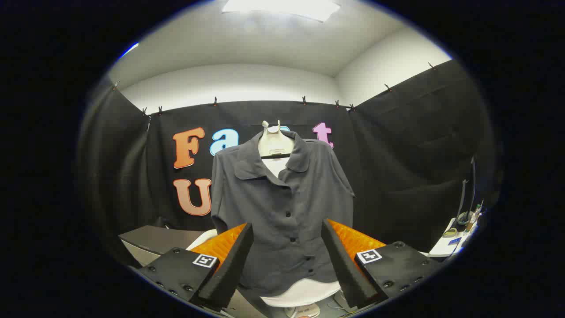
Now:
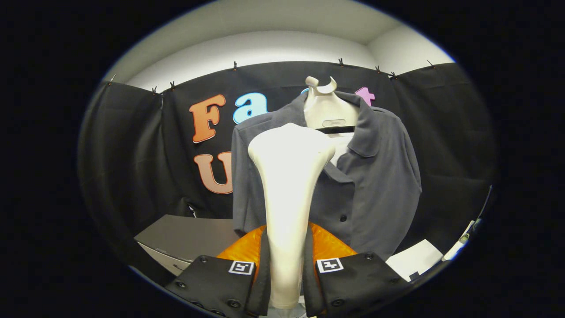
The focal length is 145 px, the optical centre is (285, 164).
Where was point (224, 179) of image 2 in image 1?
[199, 203]
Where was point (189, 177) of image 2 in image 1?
[166, 199]
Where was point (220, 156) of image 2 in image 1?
[196, 182]
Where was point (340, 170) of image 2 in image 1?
[280, 180]
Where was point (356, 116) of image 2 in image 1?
[292, 146]
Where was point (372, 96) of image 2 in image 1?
[329, 130]
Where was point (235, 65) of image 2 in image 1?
[216, 101]
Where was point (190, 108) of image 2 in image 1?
[174, 136]
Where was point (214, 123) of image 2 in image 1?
[193, 152]
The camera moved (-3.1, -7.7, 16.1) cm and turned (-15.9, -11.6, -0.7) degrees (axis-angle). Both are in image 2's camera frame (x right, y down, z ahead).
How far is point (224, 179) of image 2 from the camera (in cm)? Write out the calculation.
In image 1: (199, 203)
Lens distortion: too large to triangulate
Depth ≈ 94.4 cm
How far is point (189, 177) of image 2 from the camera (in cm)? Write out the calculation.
In image 1: (166, 199)
Lens distortion: too large to triangulate
Depth ≈ 97.2 cm
